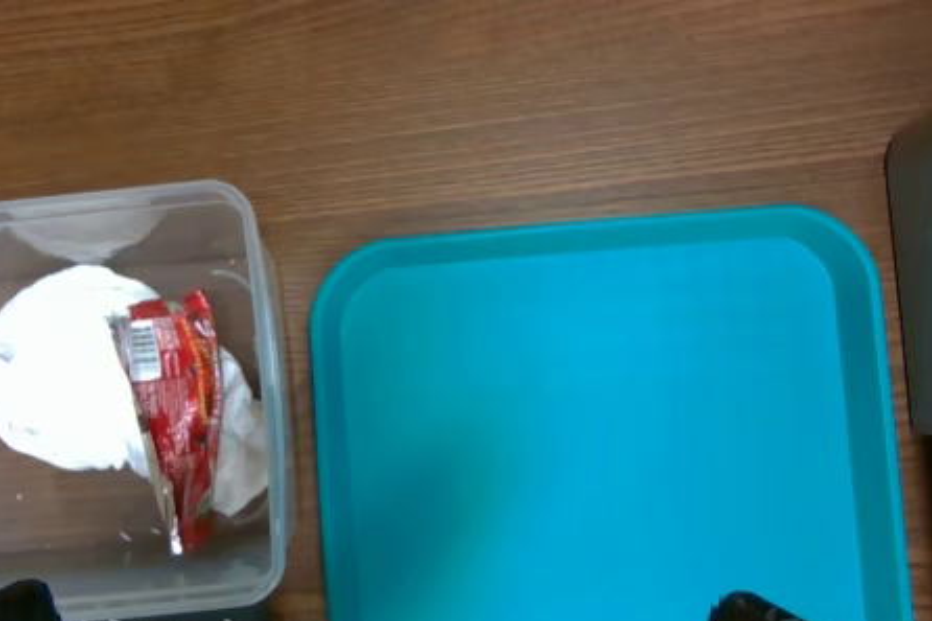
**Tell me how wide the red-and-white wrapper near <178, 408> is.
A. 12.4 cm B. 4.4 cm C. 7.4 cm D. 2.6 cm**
B

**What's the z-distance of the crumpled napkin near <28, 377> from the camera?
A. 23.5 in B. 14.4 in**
B

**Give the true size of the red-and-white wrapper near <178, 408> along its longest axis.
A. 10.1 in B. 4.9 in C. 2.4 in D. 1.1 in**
B

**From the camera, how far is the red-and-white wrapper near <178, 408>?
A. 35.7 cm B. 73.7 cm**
A

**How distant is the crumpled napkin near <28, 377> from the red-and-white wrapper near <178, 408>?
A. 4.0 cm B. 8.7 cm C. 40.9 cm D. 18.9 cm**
B

